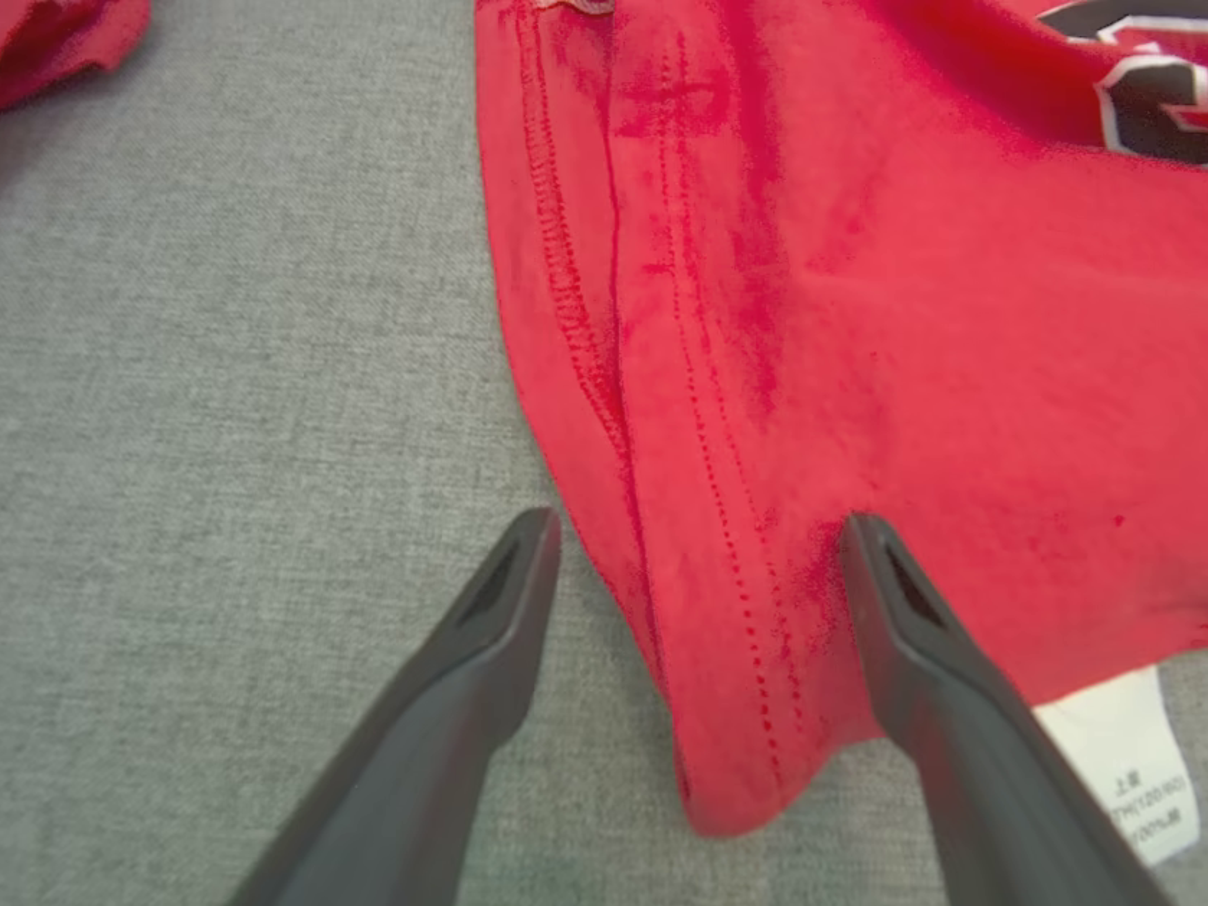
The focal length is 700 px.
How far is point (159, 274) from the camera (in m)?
0.139
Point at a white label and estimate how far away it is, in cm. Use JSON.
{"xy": [1133, 778], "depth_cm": 11.7}
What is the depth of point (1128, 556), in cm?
11.8
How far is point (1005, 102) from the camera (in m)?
0.169
